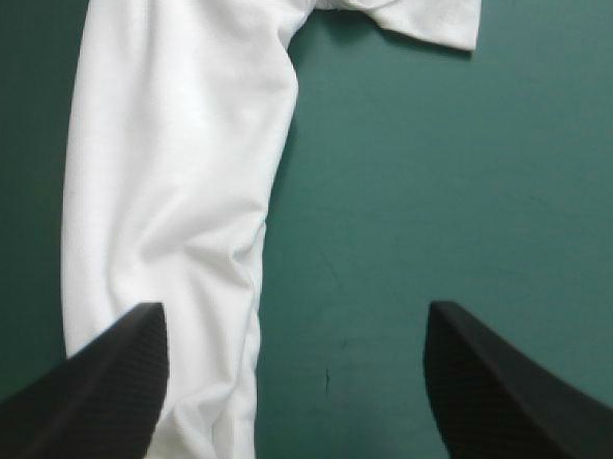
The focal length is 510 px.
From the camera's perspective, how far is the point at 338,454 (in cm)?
19.3

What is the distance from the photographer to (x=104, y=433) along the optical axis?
86 millimetres

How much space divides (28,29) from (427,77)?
22.1 cm

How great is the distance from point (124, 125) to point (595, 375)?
233mm

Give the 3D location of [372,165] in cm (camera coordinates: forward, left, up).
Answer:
(25.2, -3.2, 3.2)

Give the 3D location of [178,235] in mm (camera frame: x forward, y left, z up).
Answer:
(221, 55, -2)

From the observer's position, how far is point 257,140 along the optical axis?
0.248 m

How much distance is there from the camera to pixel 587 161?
0.854 feet

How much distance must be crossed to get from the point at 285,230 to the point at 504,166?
0.115 metres

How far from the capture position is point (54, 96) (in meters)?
0.257

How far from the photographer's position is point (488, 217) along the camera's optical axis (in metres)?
0.242

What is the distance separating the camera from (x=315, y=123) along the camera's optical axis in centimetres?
26.1

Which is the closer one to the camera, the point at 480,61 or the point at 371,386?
the point at 371,386

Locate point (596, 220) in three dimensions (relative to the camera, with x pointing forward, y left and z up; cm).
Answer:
(24.5, -13.6, 0.4)

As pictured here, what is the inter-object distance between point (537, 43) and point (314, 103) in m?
0.139

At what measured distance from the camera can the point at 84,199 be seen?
22.2cm

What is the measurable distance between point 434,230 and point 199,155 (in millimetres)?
115

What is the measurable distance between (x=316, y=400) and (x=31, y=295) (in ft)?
0.405

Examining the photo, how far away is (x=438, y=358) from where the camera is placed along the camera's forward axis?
0.369ft

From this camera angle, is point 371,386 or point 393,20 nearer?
point 371,386

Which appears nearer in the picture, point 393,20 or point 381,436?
point 381,436
